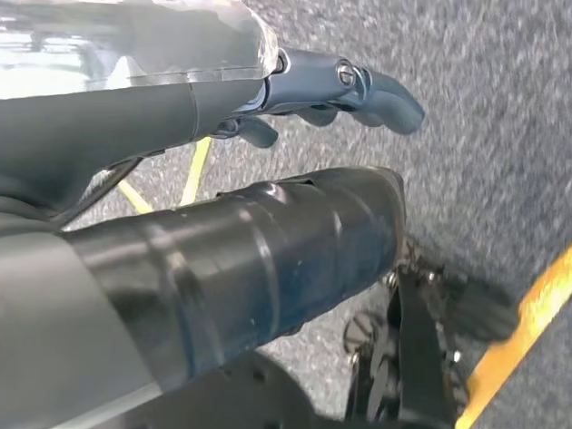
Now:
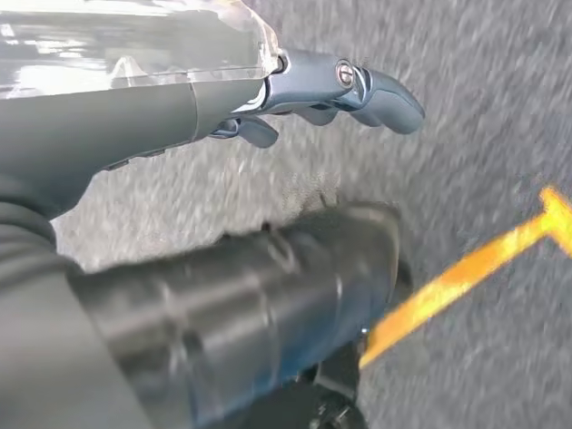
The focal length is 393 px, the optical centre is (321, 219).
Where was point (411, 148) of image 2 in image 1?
[439, 177]
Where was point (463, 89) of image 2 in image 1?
[470, 102]
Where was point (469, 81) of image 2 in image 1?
[474, 92]
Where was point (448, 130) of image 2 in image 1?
[470, 147]
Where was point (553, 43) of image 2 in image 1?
[549, 25]
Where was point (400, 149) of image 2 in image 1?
[428, 181]
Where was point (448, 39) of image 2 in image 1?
[438, 60]
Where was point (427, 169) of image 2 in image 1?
[462, 194]
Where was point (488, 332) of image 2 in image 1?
out of view
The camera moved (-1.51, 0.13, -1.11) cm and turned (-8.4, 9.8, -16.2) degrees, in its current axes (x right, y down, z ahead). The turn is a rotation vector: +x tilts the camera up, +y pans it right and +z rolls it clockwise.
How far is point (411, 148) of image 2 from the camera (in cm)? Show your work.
Match in image 1: (439, 177)
Lens distortion: small
Without the rotation = (439, 177) rotated by (8.4, -9.8, 16.2) degrees = (386, 146)
Parallax in x = 386 - 411 = -25 px
Pixels from centre = 386 - 321 = 65 px
Depth = (focal length * move right - pixels from centre * move ahead) / parallax = (393 * (-1.51) - 65 * (-1.11)) / (-25) = (-593.43 - (-72.15)) / (-25) = -521.28 / (-25) = 20.9 cm
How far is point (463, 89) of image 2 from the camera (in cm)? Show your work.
Match in image 1: (470, 102)
Lens distortion: small
Without the rotation = (470, 102) rotated by (8.4, -9.8, 16.2) degrees = (437, 83)
Parallax in x = 437 - 463 = -26 px
Pixels from centre = 437 - 321 = 116 px
Depth = (focal length * move right - pixels from centre * move ahead) / parallax = (393 * (-1.51) - 116 * (-1.11)) / (-26) = (-593.43 - (-128.76)) / (-26) = -464.67 / (-26) = 17.9 cm
